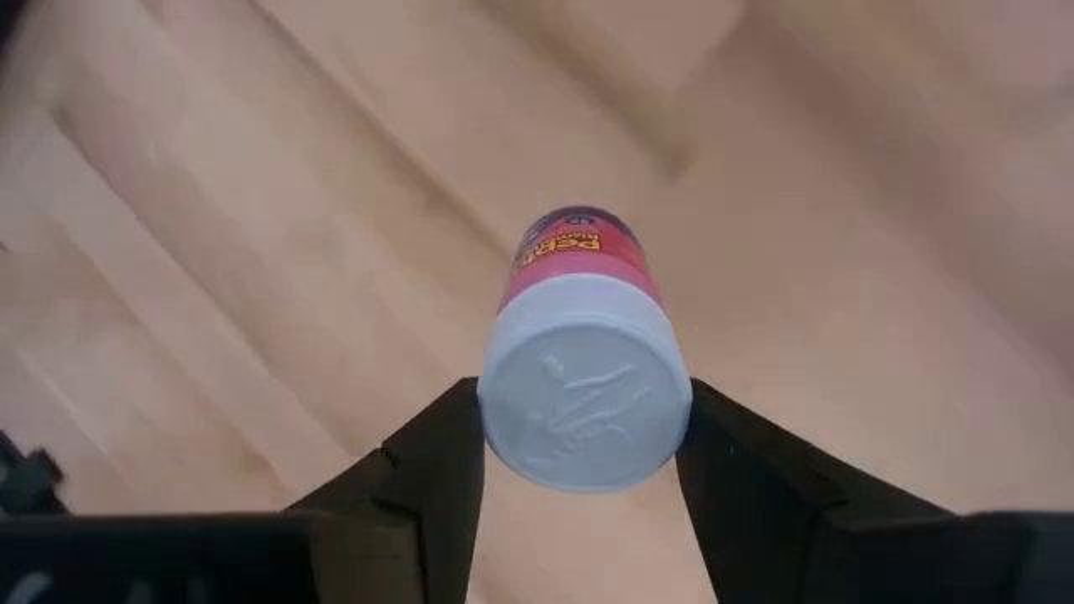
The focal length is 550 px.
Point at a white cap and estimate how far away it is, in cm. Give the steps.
Pixel: (583, 385)
Endpoints: (584, 274), (584, 490)
Span in pixels = 490 - 274 = 216 px
True span ≈ 3.8 cm
Depth = focal length * true span / span in pixels = 550 * 3.8 / 216 = 9.7 cm
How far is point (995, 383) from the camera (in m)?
0.20
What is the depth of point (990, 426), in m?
0.20
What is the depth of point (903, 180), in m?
0.20
